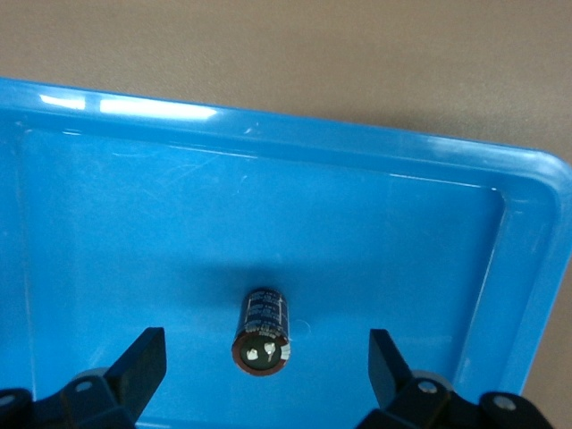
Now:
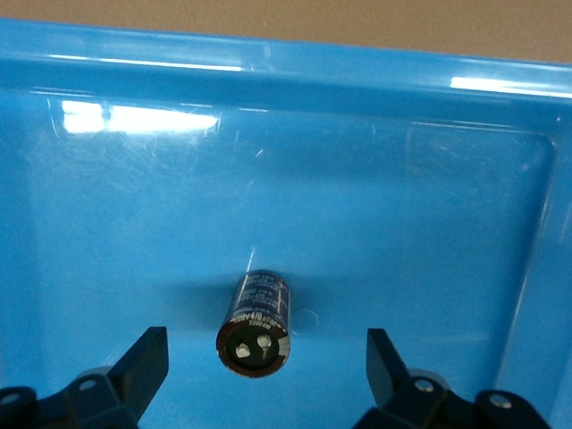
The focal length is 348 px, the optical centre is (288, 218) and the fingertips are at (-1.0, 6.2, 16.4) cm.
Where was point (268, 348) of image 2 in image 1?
[273, 353]
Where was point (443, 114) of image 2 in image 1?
[417, 170]
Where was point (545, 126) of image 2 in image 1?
[497, 185]
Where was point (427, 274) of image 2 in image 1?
[402, 288]
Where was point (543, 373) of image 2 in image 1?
[493, 364]
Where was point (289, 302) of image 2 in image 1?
[287, 314]
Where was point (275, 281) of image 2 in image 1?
[277, 297]
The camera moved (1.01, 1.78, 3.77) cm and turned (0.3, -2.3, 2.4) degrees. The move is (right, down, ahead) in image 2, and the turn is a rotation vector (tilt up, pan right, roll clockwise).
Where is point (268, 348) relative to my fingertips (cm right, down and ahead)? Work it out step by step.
Match in image 1: (273, 353)
Lens distortion: small
Corrected for the turn = (273, 353) rotated by (-0.3, 2.3, -2.4) degrees = (293, 355)
Shift in x = 293 - 268 = 25 px
Pixels from centre = 293 - 288 = 5 px
Depth = (focal length * move right - pixels from centre * move ahead) / shift = (348 * 1.01 - 5 * 3.77) / 25 = (351.48 - 18.85) / 25 = 332.63 / 25 = 13.3 cm
Right of the camera = (x - centre x) * depth / focal length = (268 - 288) * 13.3 / 348 = -0.8 cm
Down from the camera = (y - centre y) * depth / focal length = (348 - 218) * 13.3 / 348 = 5.0 cm
From the fingertips = (right, down, depth) - fingertips = (-0.8, 5.0, 13.3) - (-1.0, 6.2, 16.4) = (0.2, -1.2, -3.1) cm
Between the fingers? maybe
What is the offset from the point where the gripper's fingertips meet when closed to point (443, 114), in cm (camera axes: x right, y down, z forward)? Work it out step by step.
Match in image 1: (417, 170)
Lens distortion: small
Corrected for the turn = (417, 170) rotated by (-0.3, 2.3, -2.4) degrees = (431, 165)
Shift in y = 165 - 114 = 51 px
Pixels from centre = 165 - 218 = -53 px
Depth = (focal length * move down - pixels from centre * move ahead) / shift = (348 * 1.78 - (-53) * 3.77) / 51 = (619.44 - (-199.81)) / 51 = 819.25 / 51 = 16.1 cm
Right of the camera = (x - centre x) * depth / focal length = (443 - 288) * 16.1 / 348 = 7.2 cm
Down from the camera = (y - centre y) * depth / focal length = (114 - 218) * 16.1 / 348 = -4.8 cm
From the fingertips = (right, down, depth) - fingertips = (7.2, -4.8, 16.1) - (-1.0, 6.2, 16.4) = (8.2, -11.0, -0.3) cm
Between the fingers? no
